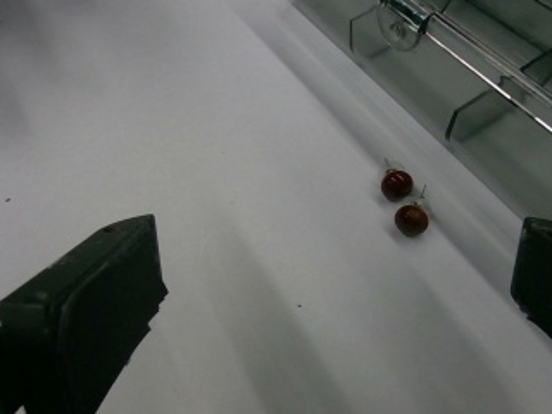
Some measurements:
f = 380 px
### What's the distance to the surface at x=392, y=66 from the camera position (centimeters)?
16.2 centimeters

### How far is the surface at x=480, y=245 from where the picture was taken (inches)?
4.9 inches

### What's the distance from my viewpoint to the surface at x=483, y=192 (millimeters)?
132 millimeters

